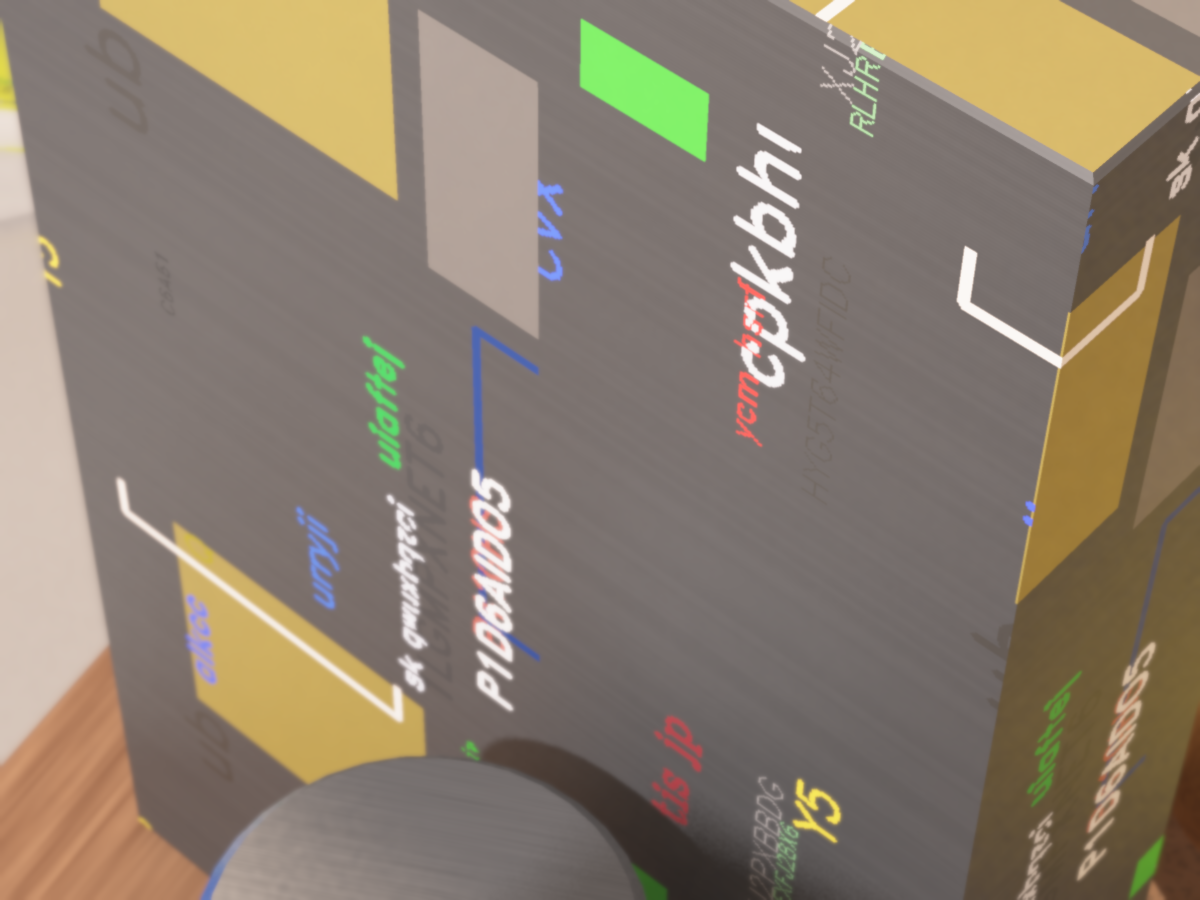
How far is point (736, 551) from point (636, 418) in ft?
0.071

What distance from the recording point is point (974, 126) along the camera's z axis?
316 mm

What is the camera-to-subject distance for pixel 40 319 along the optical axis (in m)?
1.693

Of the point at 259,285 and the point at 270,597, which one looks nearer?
the point at 259,285

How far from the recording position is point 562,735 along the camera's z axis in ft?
1.506

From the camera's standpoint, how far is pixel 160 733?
0.572 meters

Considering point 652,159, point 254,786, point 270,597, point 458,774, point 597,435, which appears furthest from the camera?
point 254,786

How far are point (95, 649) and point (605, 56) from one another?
122.0 centimetres

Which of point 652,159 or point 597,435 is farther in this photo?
point 597,435

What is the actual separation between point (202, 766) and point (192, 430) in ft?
0.333

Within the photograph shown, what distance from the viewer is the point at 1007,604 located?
360 millimetres

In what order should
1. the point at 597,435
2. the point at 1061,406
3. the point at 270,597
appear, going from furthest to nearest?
the point at 270,597 > the point at 597,435 > the point at 1061,406

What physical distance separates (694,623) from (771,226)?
0.080 meters

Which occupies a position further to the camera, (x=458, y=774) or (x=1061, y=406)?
(x=458, y=774)

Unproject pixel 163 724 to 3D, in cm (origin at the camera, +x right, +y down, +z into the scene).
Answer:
(-8.2, 5.2, 56.9)

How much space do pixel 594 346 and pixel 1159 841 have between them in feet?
0.462

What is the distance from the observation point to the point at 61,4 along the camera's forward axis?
0.437 metres

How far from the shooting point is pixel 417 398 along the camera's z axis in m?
0.431

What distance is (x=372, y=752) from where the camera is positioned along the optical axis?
0.510 m

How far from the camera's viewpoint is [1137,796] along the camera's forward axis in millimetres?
448

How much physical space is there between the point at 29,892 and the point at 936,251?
322mm

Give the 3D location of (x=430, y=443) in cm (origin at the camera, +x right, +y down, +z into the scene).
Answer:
(-2.4, -0.1, 43.6)

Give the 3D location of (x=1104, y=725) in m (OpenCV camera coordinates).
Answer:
(0.069, 0.038, 0.415)
